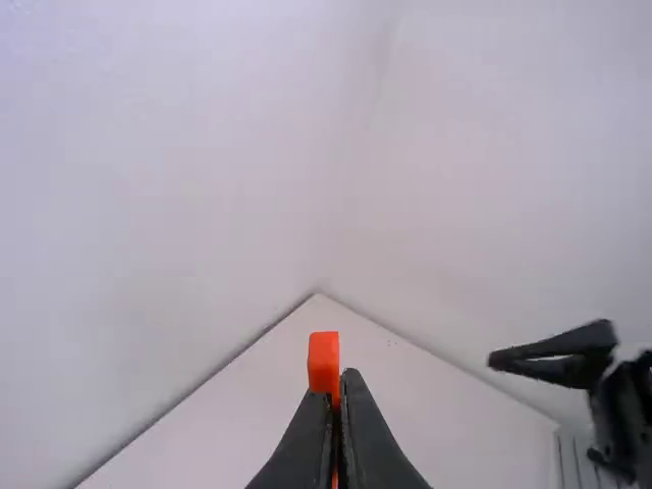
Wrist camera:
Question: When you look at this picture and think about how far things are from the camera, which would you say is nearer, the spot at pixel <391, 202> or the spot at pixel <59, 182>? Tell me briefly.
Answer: The spot at pixel <59, 182> is the nearer one.

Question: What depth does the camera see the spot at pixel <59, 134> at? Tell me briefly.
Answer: Depth: 33.8 centimetres.

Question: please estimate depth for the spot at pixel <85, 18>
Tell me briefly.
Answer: Estimated at 31.4 centimetres.

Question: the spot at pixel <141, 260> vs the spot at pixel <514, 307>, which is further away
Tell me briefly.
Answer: The spot at pixel <514, 307> is the more distant one.

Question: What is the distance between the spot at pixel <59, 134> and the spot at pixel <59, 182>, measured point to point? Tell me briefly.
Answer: The distance is about 4.4 centimetres.

